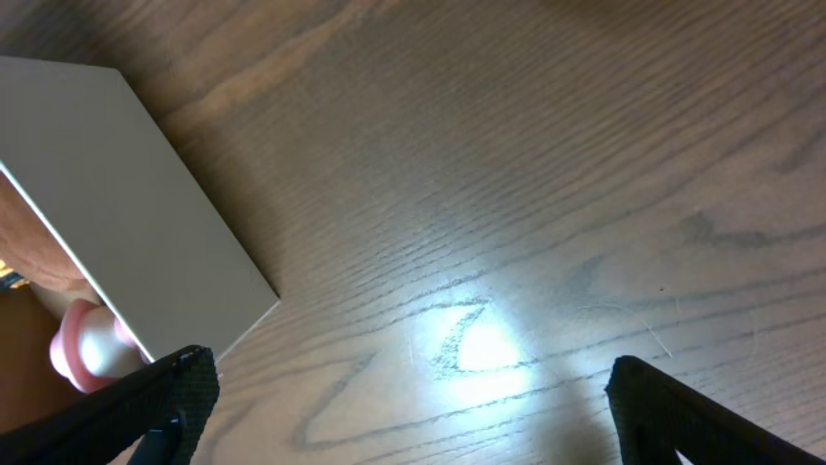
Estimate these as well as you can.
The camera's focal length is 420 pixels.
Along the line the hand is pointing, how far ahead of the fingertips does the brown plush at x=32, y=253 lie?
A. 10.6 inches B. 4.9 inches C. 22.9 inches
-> B. 4.9 inches
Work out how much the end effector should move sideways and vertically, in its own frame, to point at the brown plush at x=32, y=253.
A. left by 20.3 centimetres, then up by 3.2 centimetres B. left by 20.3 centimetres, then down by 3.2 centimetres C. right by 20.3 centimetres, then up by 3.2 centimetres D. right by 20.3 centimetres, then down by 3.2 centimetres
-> B. left by 20.3 centimetres, then down by 3.2 centimetres
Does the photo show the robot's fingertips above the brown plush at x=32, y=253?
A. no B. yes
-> A. no
